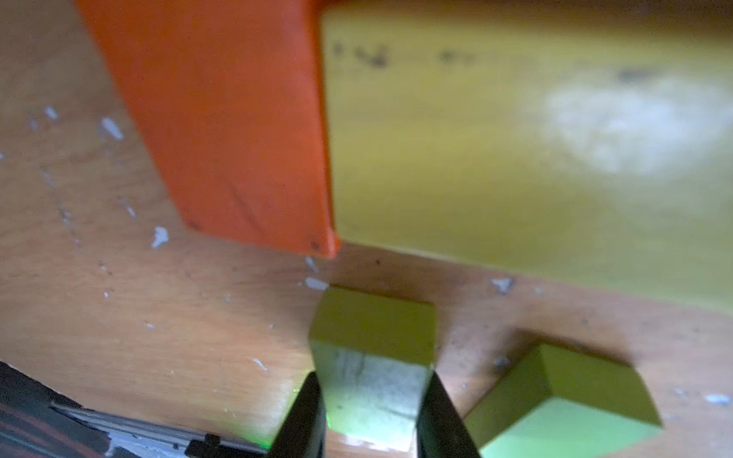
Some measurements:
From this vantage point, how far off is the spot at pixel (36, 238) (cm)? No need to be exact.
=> 10 cm
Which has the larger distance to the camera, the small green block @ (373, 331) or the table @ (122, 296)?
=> the table
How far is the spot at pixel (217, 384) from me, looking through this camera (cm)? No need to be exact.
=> 15 cm
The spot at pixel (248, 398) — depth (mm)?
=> 157 mm
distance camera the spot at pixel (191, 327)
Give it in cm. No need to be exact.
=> 11 cm
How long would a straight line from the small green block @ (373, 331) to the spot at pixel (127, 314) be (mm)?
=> 113 mm
